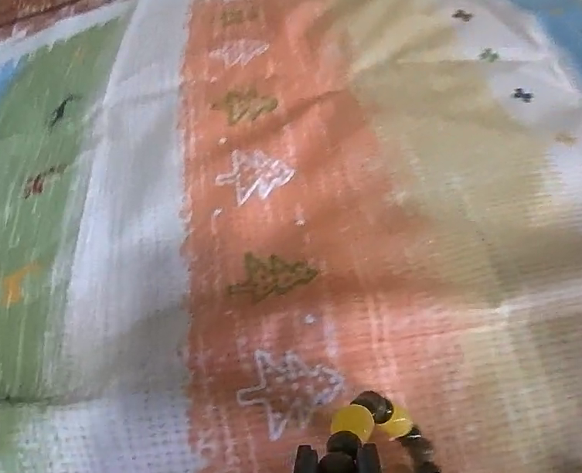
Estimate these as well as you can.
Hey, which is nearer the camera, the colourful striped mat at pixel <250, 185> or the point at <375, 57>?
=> the colourful striped mat at pixel <250, 185>
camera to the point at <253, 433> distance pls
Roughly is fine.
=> 17 centimetres
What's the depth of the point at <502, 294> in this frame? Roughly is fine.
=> 20 centimetres
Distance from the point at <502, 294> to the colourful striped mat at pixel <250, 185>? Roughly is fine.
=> 14 centimetres
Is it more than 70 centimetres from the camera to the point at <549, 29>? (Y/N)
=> N
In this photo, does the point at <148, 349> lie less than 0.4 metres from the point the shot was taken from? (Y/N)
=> Y
